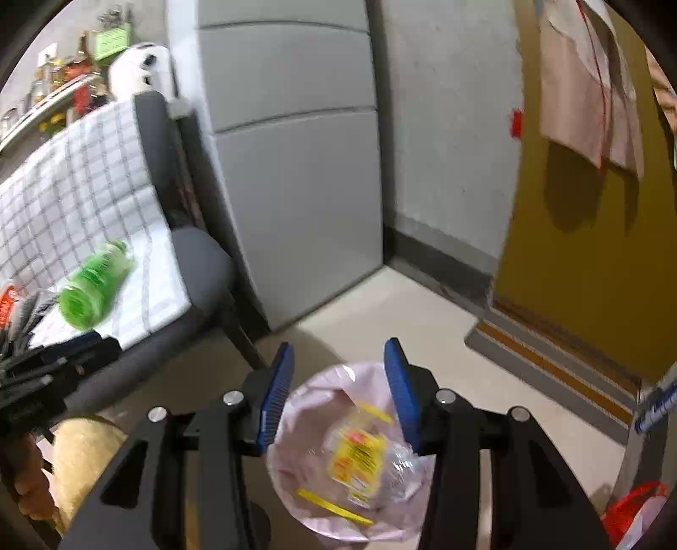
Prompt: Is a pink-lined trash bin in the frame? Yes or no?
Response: yes

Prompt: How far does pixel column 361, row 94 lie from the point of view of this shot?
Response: approximately 59.7 centimetres

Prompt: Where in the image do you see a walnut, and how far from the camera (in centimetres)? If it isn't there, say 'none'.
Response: none

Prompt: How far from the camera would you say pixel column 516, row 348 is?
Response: approximately 64.4 centimetres

